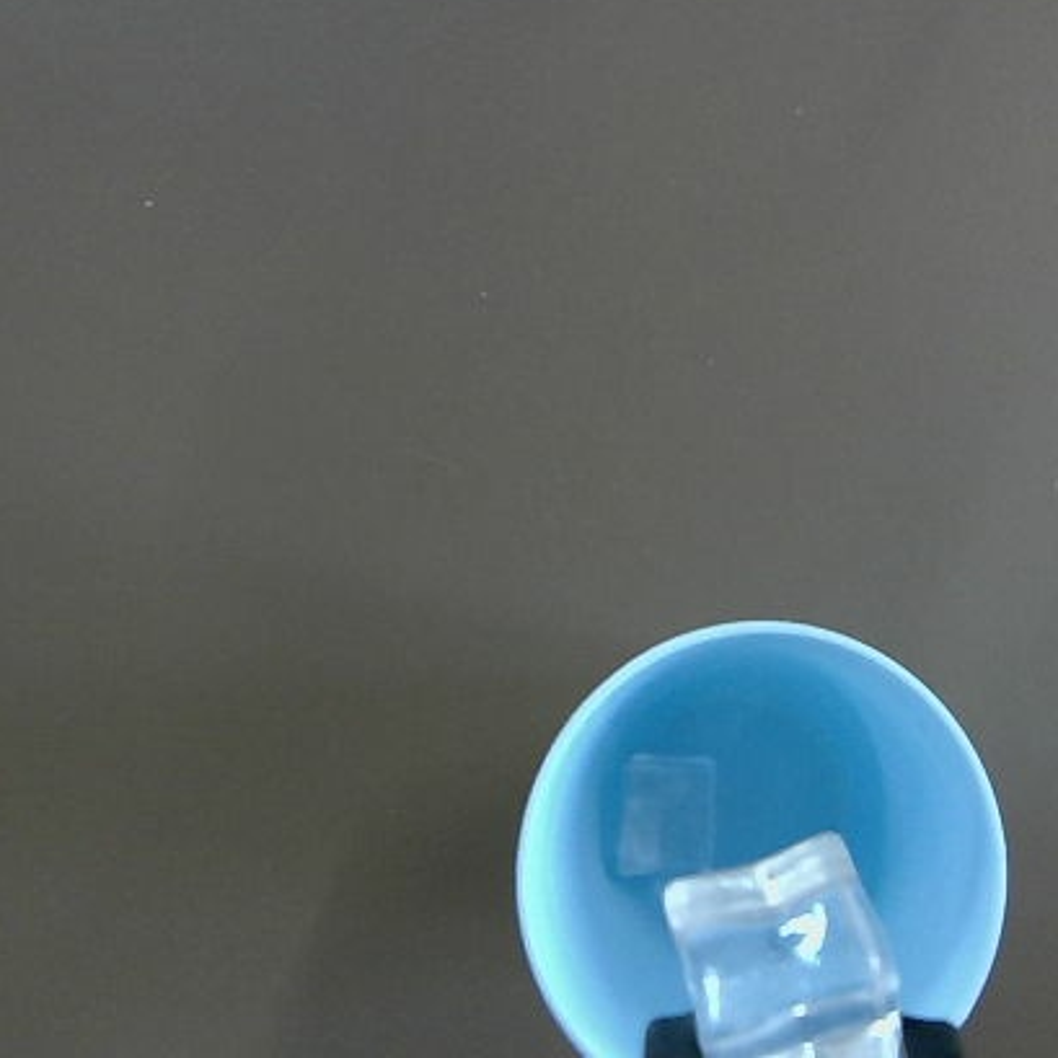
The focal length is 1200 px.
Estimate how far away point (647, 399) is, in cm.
28.4
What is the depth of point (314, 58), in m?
0.296
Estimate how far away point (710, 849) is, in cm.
26.0
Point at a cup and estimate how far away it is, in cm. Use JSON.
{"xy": [808, 735], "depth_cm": 26.3}
